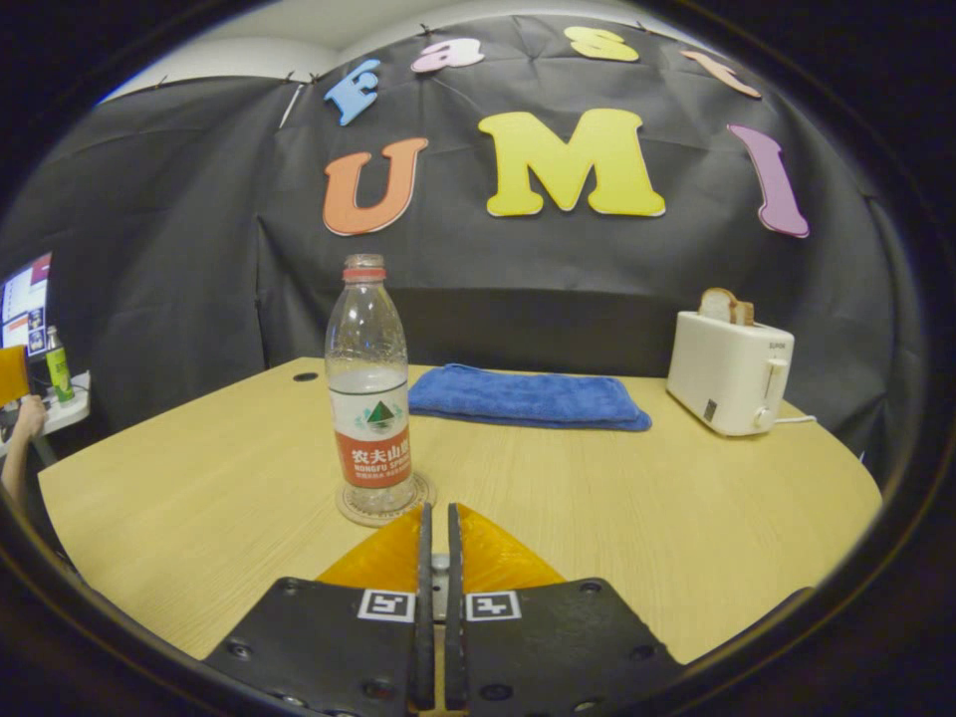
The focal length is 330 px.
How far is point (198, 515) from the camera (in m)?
0.243
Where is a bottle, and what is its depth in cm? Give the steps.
Position in the image: (364, 355)
Endpoints: (328, 386), (407, 381)
Size in pixels = sqrt((407 - 328)^2 + (386 - 381)^2) = 79 px
Physical size: about 5.7 cm
Depth = focal length * physical size / size in pixels = 330 * 5.7 / 79 = 23.8 cm
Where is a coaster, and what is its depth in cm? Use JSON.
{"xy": [426, 494], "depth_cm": 29.4}
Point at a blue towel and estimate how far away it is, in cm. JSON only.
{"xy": [457, 391], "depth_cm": 49.4}
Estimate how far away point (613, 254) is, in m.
0.514
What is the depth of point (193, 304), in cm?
69.8
